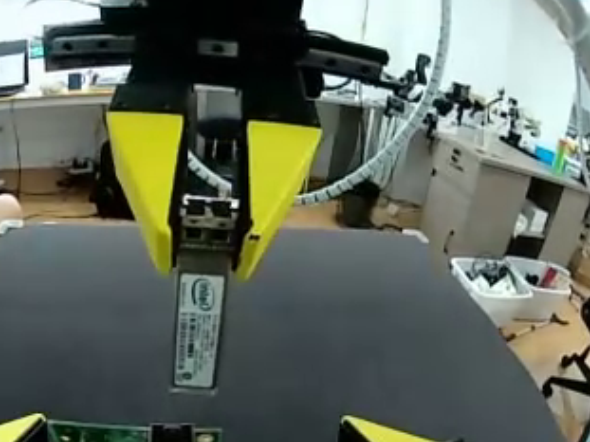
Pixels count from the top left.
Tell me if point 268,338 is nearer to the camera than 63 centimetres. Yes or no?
yes
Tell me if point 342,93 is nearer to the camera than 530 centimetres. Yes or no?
yes
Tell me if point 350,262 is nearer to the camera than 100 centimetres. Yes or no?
yes
